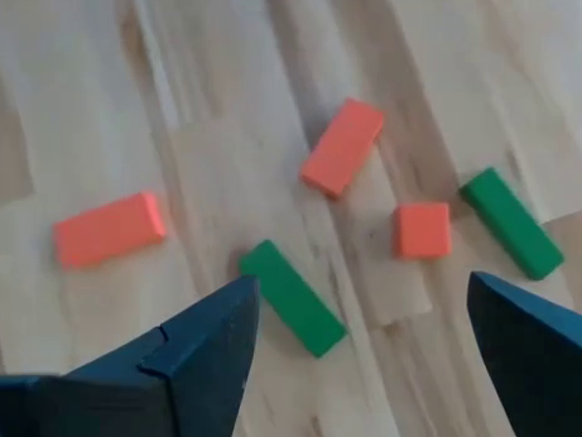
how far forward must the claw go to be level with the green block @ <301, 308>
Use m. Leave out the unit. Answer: 0.118
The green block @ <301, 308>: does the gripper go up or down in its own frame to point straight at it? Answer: down
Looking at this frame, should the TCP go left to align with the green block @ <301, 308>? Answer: yep
